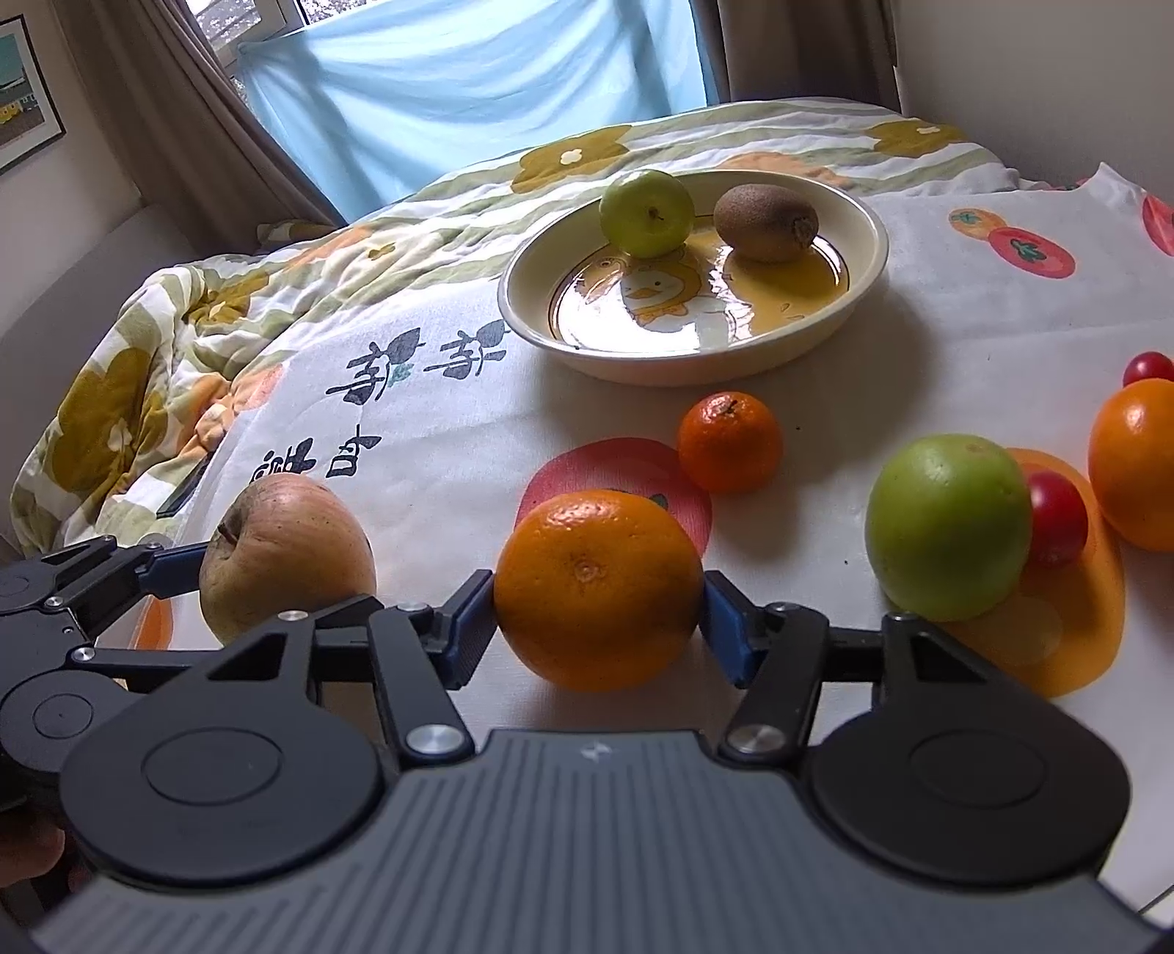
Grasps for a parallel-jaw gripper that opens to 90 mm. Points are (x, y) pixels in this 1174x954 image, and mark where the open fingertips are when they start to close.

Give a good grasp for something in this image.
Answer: [[635, 511], [817, 414]]

